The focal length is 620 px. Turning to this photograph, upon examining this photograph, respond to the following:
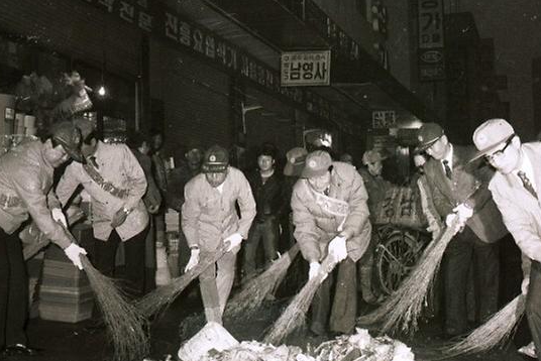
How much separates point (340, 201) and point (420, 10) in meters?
23.3

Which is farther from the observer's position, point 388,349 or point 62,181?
point 62,181

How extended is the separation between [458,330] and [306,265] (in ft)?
10.6

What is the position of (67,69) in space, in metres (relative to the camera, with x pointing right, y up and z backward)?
(-3.09, 1.69, -9.64)

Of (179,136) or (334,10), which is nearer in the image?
(179,136)

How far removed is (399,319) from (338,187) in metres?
1.29

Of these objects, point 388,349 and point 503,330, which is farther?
point 503,330

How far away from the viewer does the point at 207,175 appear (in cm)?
532

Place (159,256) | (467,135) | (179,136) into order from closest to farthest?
(159,256) → (179,136) → (467,135)

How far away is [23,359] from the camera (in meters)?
4.79

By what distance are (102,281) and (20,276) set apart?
2.08 feet

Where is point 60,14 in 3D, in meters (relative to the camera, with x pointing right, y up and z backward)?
(-3.13, 2.47, -9.48)

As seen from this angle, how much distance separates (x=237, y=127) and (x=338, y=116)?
969 cm

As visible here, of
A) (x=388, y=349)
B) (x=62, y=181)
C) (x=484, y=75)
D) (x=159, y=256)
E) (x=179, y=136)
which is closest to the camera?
(x=388, y=349)

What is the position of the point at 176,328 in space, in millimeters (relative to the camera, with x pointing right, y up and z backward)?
(-892, -1402, -5883)

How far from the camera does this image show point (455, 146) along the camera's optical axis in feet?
19.5

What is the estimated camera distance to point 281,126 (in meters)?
18.2

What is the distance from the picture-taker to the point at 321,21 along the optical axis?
526 inches

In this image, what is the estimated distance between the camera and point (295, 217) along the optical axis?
5.45 m

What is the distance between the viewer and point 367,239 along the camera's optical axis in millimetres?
5441

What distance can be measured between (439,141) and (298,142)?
45.9 ft

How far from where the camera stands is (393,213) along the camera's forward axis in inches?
282

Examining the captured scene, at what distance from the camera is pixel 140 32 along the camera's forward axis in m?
11.3
